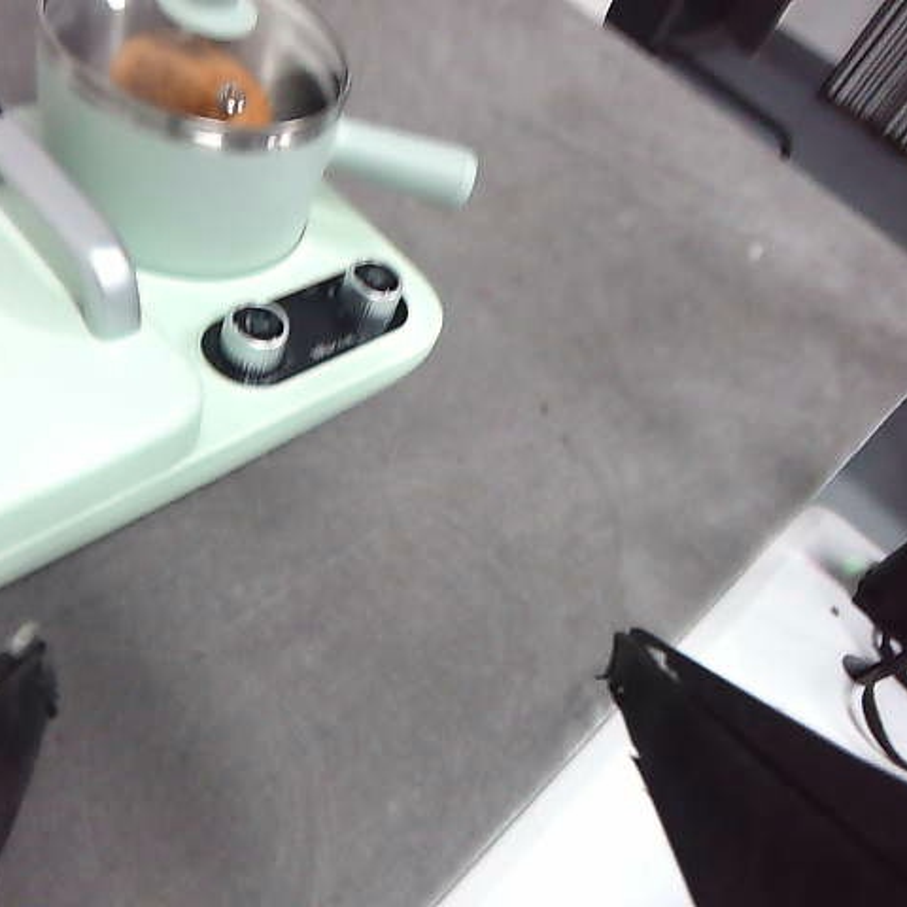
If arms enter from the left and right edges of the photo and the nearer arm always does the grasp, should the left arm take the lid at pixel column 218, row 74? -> yes
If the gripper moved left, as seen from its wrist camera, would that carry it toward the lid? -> yes
